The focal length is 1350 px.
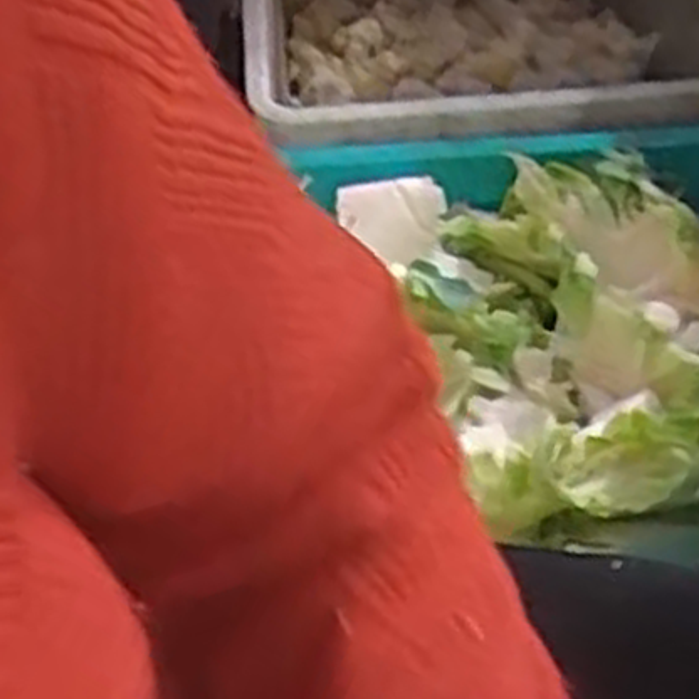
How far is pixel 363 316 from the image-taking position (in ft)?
1.136

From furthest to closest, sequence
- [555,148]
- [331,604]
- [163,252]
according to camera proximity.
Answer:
[555,148] → [331,604] → [163,252]

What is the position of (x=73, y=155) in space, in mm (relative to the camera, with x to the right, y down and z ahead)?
(-46, -33, 232)

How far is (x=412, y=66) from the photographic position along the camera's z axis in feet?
3.825

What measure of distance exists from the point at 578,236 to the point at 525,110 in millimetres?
132

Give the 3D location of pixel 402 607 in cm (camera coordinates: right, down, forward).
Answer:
(1.4, 6.6, 34.7)

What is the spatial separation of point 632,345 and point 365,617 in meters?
0.406

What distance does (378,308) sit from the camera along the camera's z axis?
35.3 centimetres

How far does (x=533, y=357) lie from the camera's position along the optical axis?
2.486ft

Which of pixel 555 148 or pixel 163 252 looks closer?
pixel 163 252

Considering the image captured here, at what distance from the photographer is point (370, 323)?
34.8 centimetres

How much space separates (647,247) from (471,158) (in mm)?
129

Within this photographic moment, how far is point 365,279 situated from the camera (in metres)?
0.352

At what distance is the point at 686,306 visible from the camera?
0.763 m

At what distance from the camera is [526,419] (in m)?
0.727

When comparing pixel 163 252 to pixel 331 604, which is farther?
pixel 331 604

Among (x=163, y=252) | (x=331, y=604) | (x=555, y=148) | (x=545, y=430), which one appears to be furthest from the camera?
(x=555, y=148)

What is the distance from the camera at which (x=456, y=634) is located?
0.356 m

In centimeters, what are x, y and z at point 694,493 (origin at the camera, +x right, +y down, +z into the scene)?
(17.6, 7.3, 67.8)

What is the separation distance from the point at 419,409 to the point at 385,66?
0.869m

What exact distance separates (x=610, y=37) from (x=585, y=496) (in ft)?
1.892

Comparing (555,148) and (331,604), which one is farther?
(555,148)

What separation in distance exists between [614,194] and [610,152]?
0.148 feet
